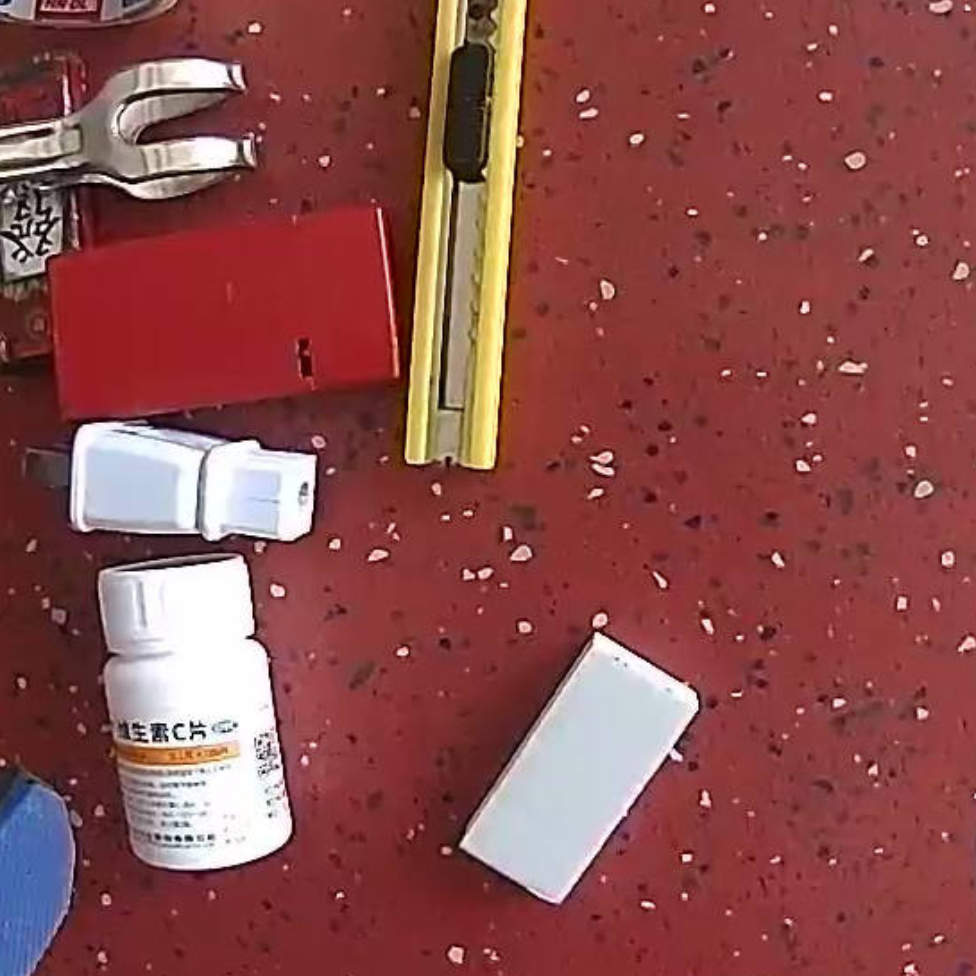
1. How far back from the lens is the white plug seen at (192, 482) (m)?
0.190 m
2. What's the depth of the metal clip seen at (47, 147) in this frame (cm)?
19.4 cm
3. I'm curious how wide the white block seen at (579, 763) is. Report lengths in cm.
2.4 cm
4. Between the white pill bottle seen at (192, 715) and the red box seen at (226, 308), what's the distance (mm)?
76 mm
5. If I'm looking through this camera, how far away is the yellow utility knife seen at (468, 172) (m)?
0.200 m
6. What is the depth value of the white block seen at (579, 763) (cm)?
20.2 cm
